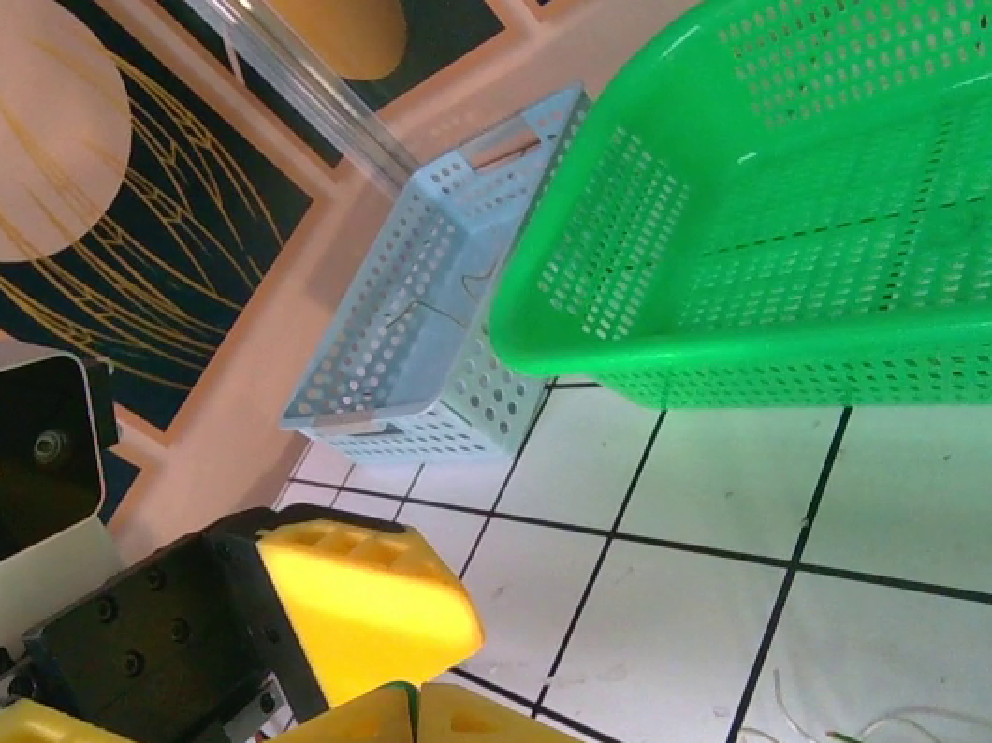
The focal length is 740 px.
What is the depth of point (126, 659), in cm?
17.6
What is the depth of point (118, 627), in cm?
17.7
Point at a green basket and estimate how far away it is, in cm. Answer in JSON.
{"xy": [760, 229], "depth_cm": 43.3}
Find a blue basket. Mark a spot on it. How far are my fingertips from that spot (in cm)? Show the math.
Where the fingertips would meet: at (412, 729), depth ~ 9.3 cm
Blue basket: at (403, 384), depth ~ 65.8 cm
Forward = object depth - fingertip depth = 65.8 - 9.3 = 56.5 cm
Right of the fingertips ~ 0.4 cm
Down from the fingertips ~ -9.9 cm
Total distance = sqrt(forward**2 + right**2 + down**2) = sqrt(56.5**2 + 0.4**2 + (-9.9)**2) = 57.4 cm
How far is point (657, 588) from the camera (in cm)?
36.1
